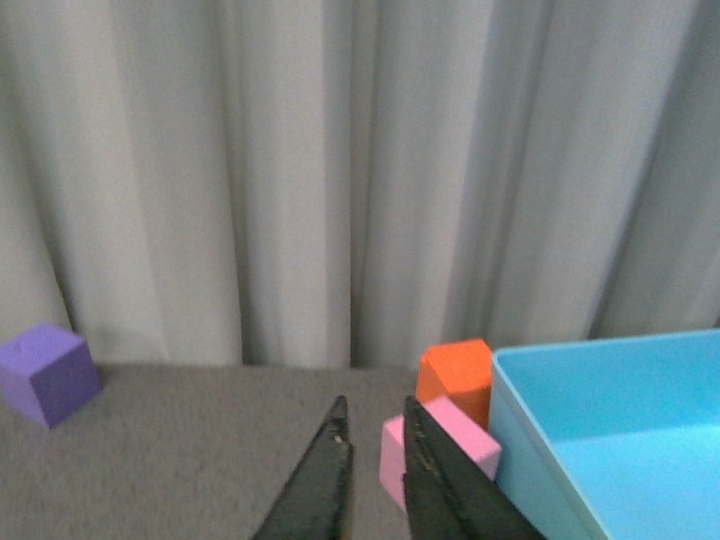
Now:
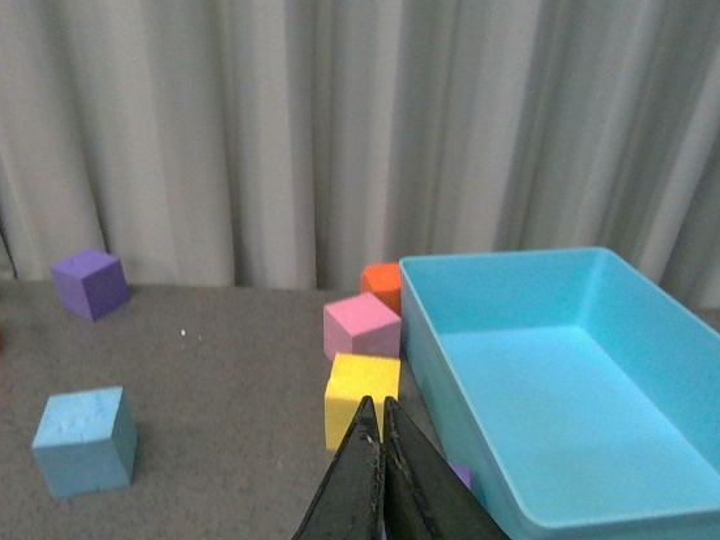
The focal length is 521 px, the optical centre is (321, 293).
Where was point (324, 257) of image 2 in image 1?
[359, 323]
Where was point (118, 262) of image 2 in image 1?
[83, 345]
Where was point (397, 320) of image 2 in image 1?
[494, 447]
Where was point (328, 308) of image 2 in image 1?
[388, 425]
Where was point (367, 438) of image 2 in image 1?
on the gripper
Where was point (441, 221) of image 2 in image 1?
[513, 274]
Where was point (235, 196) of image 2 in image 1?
[243, 248]
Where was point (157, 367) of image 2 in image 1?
[139, 514]
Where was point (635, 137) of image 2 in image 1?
out of view
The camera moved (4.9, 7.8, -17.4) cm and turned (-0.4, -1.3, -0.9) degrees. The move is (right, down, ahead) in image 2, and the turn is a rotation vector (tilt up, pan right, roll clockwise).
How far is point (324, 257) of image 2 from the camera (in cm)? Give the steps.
In image 1: (359, 323)
Lens distortion: small
With the camera's turn undone = (359, 323) rotated by (0.4, 1.3, 0.9) degrees = (370, 320)
Disparity in y = 320 - 257 = 63 px
Pixels from centre = 320 - 293 = 27 px
Depth = (focal length * move down - pixels from centre * move ahead) / disparity = (521 * 7.8 - 27 * (-17.4)) / 63 = (4063.8 - (-469.8)) / 63 = 4533.6 / 63 = 72.0 cm
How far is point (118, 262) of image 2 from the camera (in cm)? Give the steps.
In image 1: (83, 345)
Lens distortion: small
With the camera's turn undone = (83, 345) rotated by (0.4, 1.3, 0.9) degrees = (97, 337)
Disparity in y = 337 - 262 = 75 px
Pixels from centre = 337 - 293 = 44 px
Depth = (focal length * move down - pixels from centre * move ahead) / disparity = (521 * 7.8 - 44 * (-17.4)) / 75 = (4063.8 - (-765.6)) / 75 = 4829.4 / 75 = 64.4 cm
